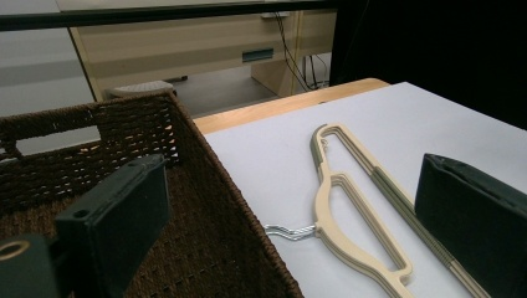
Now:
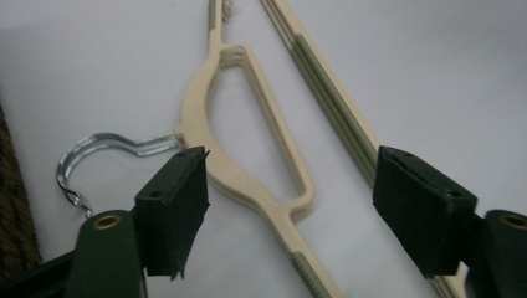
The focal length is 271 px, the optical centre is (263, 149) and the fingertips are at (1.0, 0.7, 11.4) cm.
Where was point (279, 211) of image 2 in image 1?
[392, 277]
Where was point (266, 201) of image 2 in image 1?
[383, 270]
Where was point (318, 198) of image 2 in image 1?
[414, 272]
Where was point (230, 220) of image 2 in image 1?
[358, 284]
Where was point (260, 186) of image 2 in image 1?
[376, 261]
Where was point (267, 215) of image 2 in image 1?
[385, 279]
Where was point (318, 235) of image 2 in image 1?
[420, 296]
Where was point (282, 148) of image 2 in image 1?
[382, 238]
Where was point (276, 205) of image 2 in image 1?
[390, 273]
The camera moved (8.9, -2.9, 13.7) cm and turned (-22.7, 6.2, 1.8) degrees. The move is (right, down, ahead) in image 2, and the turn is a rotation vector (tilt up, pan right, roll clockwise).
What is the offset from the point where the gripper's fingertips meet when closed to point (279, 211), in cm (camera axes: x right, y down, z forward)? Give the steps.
Same point in image 1: (392, 277)
Lens distortion: small
Without the rotation = (392, 277) rotated by (22.7, -6.2, -1.8) degrees = (350, 156)
Disparity in x = 350 - 279 = 71 px
Pixels from centre = 350 - 263 = 87 px
Depth = (focal length · move right - pixels from centre · move ahead) / disparity = (271 · 8.9 - 87 · 13.7) / 71 = (2411.9 - 1191.9) / 71 = 1220 / 71 = 17.2 cm
Right of the camera = (x - centre x) · depth / focal length = (279 - 263) · 17.2 / 271 = 1.0 cm
Down from the camera = (y - centre y) · depth / focal length = (211 - 149) · 17.2 / 271 = 3.9 cm
Offset = (right, down, depth) - fingertips = (1.0, 3.9, 17.2) - (1.0, 0.7, 11.4) = (0.0, 3.2, 5.8) cm
Between the fingers? no
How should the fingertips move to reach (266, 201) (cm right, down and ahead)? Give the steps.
Same point in image 1: (383, 270)
Lens distortion: small
Without the rotation = (383, 270) rotated by (22.7, -6.2, -1.8) degrees = (343, 150)
Disparity in x = 343 - 266 = 77 px
Pixels from centre = 343 - 263 = 80 px
Depth = (focal length · move right - pixels from centre · move ahead) / disparity = (271 · 8.9 - 80 · 13.7) / 77 = (2411.9 - 1096) / 77 = 1315.9 / 77 = 17.1 cm
Right of the camera = (x - centre x) · depth / focal length = (266 - 263) · 17.1 / 271 = 0.2 cm
Down from the camera = (y - centre y) · depth / focal length = (201 - 149) · 17.1 / 271 = 3.3 cm
Offset = (right, down, depth) - fingertips = (0.2, 3.3, 17.1) - (1.0, 0.7, 11.4) = (-0.8, 2.6, 5.7) cm
Between the fingers? no
